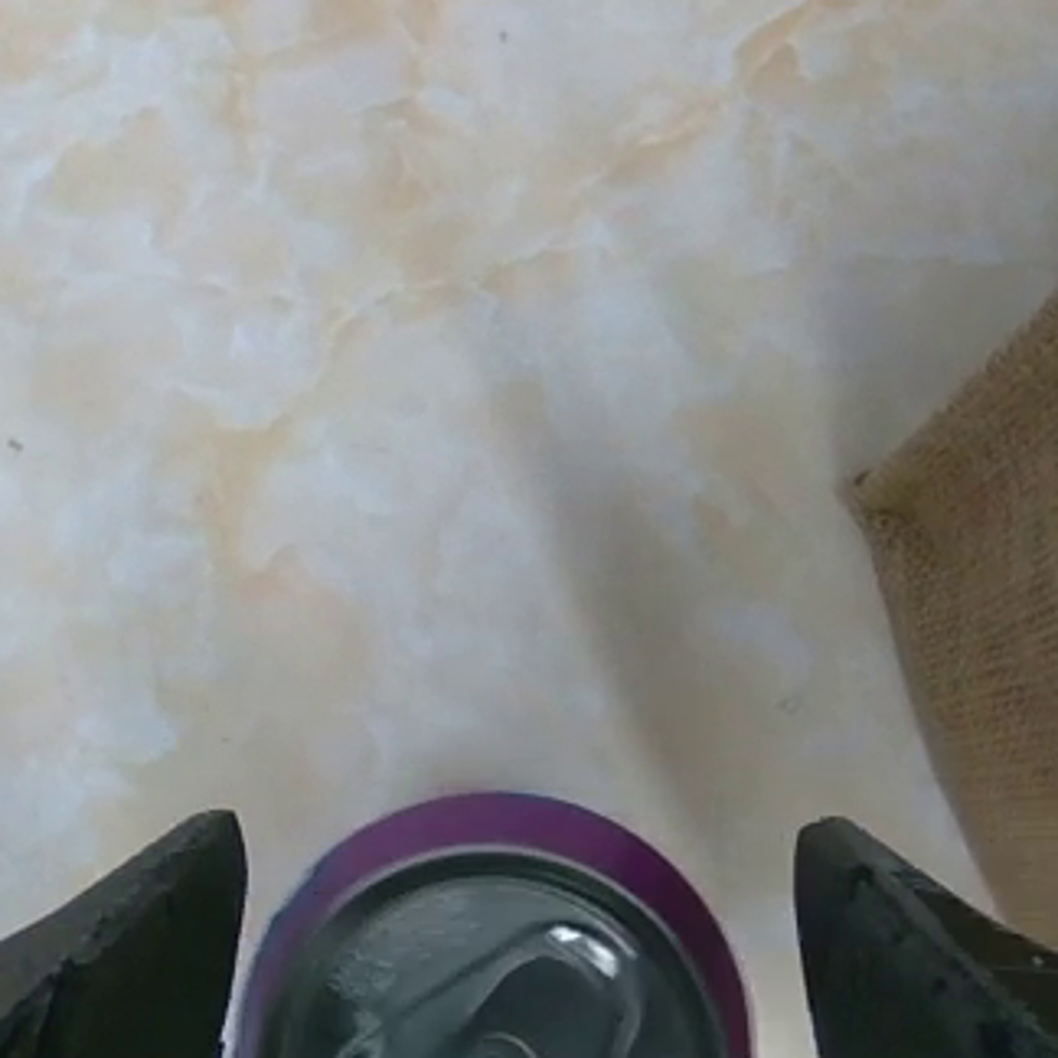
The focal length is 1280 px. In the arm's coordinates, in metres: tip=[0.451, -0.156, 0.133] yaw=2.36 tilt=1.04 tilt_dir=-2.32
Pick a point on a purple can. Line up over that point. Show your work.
Purple can: at (491, 1036)
Going straight down, the gripper lands at: (520, 851)
Error right in the picture ~ -0.003 m
Error up in the picture ~ -0.021 m
Picture right, in the arm's axes = (cos(yaw), sin(yaw)) = (cos(2.36), sin(2.36)) = (-0.710, 0.704)
Picture up, in the arm's axes = (-sin(yaw), cos(yaw)) = (-0.704, -0.710)
Move = error right * picture right + error up * picture up = -0.003 * (-0.710, 0.704) + (-0.021) * (-0.704, -0.710) = (0.017, 0.013) m
New position = tip + move = (0.451, -0.156) + (0.017, 0.013) = (0.468, -0.143) m
Distance to move = sqrt(0.017**2 + 0.013**2) = 0.021 m
Lined up before the move (within 0.02 m)? 0.021 >= 0.02, so no
